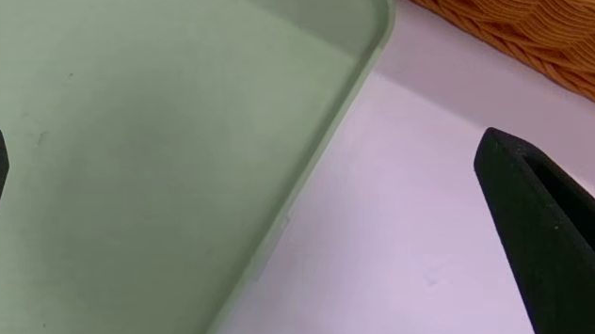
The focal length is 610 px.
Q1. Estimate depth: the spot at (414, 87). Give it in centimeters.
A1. Approx. 29.6cm.

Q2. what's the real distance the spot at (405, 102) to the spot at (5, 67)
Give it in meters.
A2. Approx. 0.183m.

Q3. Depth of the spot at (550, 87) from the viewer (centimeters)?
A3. Approx. 31.0cm.

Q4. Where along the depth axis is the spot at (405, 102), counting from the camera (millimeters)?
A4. Approx. 292mm.

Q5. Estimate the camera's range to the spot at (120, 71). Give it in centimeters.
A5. Approx. 26.9cm.

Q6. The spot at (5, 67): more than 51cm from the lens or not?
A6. No.

